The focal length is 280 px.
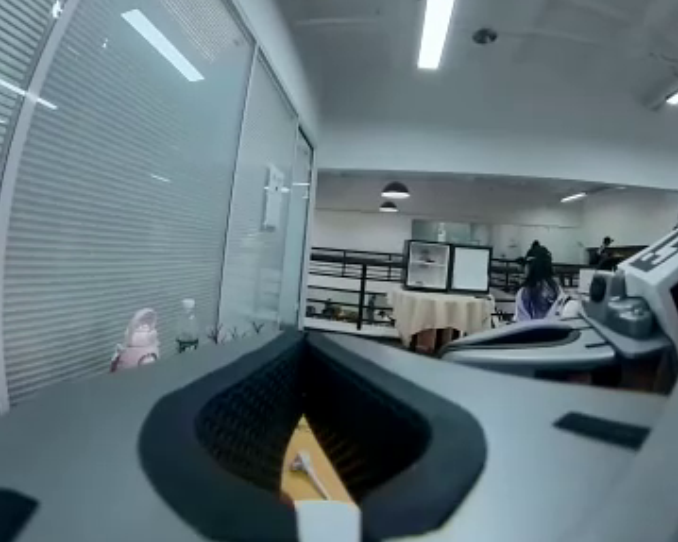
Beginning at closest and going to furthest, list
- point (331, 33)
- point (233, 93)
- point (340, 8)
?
1. point (233, 93)
2. point (340, 8)
3. point (331, 33)

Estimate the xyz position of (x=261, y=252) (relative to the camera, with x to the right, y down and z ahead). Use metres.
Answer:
(-0.552, -0.125, 1.993)

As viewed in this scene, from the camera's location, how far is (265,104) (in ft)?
5.377

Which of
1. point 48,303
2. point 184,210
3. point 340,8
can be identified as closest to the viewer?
point 48,303

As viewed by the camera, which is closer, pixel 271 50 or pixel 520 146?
pixel 271 50

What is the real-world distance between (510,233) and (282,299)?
463.1cm

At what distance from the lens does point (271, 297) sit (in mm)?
2381

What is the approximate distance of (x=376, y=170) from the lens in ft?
11.471

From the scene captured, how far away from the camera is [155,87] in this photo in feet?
2.339

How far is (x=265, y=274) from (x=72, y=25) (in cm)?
190.4

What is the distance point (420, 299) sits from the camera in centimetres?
245.4

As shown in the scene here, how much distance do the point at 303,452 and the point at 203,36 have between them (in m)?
1.474

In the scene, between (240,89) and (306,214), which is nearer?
(240,89)

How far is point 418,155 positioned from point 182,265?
325.3 cm

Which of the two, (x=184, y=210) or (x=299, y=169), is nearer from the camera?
(x=184, y=210)

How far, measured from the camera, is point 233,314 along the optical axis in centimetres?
167.5

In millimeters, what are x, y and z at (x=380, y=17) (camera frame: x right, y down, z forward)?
(483, -2398, 2061)

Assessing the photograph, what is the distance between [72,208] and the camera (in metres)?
0.549

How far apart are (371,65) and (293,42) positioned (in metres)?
1.574

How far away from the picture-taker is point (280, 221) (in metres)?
2.339

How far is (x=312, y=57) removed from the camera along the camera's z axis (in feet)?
8.499

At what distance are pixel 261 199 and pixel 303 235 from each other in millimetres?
1507

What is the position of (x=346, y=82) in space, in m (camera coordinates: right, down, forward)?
(0.160, -2.565, 3.340)
